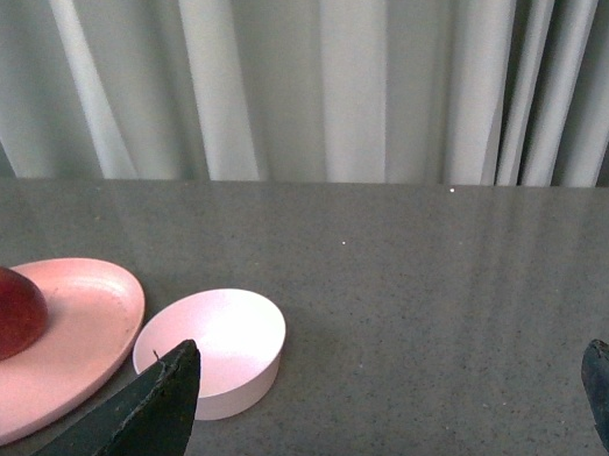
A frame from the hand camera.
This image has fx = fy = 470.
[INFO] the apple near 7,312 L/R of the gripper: left
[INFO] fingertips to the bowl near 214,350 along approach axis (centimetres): 24
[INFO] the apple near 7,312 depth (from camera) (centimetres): 40
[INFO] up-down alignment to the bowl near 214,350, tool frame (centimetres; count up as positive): -22
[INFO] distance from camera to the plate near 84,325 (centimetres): 45
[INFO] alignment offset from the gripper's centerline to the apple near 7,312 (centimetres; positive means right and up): [-31, -18]
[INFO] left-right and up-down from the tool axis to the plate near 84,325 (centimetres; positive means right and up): [-27, -22]
